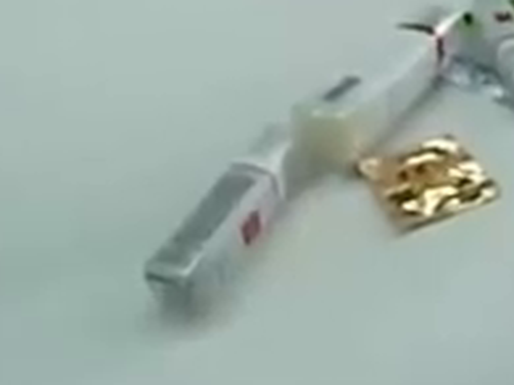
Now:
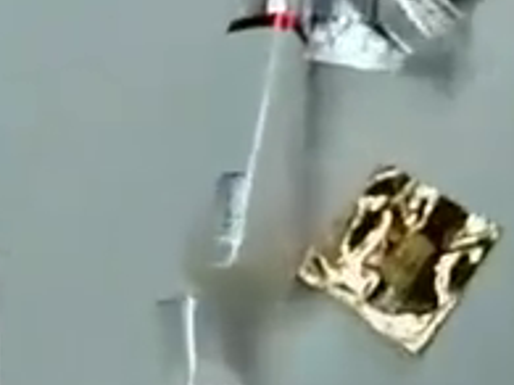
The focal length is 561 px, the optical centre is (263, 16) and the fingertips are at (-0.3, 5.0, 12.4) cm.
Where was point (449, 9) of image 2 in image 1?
out of view
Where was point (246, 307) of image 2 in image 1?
[316, 168]
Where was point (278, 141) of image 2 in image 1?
[395, 94]
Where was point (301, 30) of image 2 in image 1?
[443, 54]
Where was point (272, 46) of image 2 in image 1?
[417, 41]
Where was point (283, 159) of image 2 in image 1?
[391, 105]
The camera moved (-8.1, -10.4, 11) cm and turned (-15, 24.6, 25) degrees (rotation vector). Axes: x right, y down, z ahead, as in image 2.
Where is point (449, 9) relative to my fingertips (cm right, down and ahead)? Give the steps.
Match in image 1: out of view, so can't triangulate
Estimated depth ≈ 25.8 cm
Right of the camera ≈ 8.9 cm
Down from the camera ≈ -0.4 cm
Offset = (right, down, depth) - fingertips = (8.9, -0.4, 25.8) - (-0.3, 5.0, 12.4) = (9.2, -5.4, 13.4) cm
Between the fingers? no
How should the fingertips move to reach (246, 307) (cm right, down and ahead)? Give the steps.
Match in image 1: (316, 168)
Lens distortion: too large to triangulate
Estimated depth ≈ 19.9 cm
Right of the camera ≈ -0.7 cm
Down from the camera ≈ 11.4 cm
Offset = (right, down, depth) - fingertips = (-0.7, 11.4, 19.9) - (-0.3, 5.0, 12.4) = (-0.4, 6.4, 7.5) cm
Between the fingers? no
